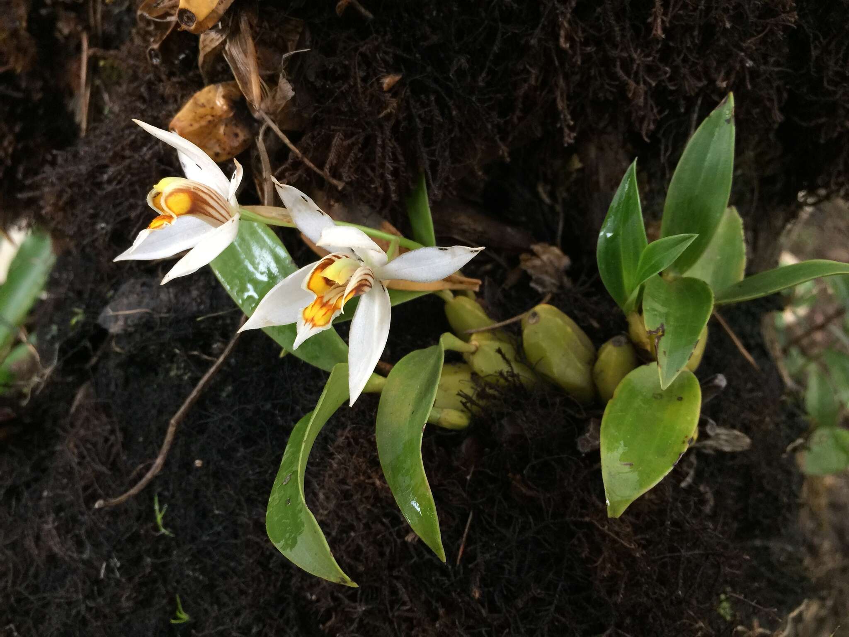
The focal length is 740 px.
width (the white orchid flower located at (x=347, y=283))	2 in
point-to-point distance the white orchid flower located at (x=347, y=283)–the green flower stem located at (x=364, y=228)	1 in
